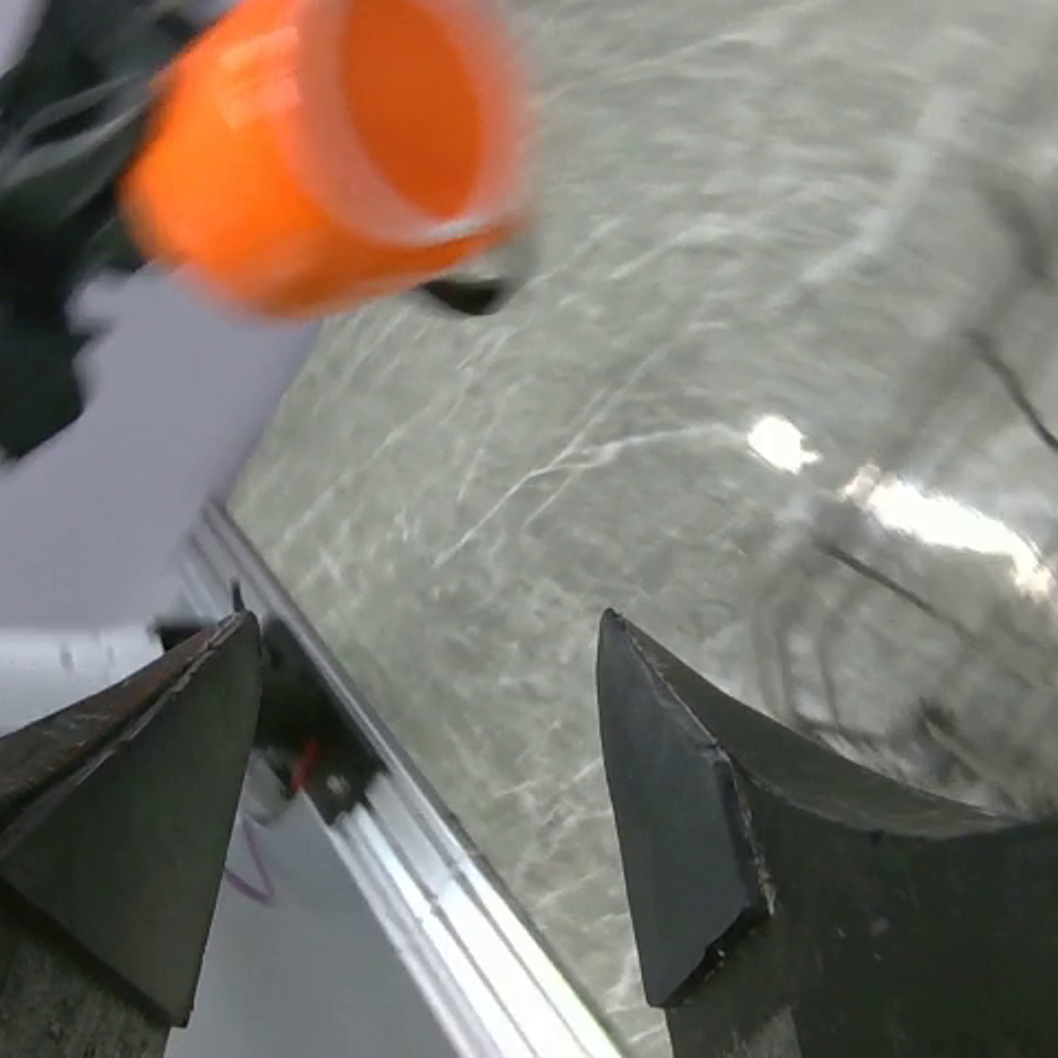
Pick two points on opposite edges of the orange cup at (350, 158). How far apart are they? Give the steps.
Actual size ~ 11.5 cm
Opposite edges: (135, 158), (523, 158)
Size in pixels = 523 - 135 = 388 px
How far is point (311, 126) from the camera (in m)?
0.20
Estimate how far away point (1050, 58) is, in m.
0.45
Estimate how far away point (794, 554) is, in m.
0.47
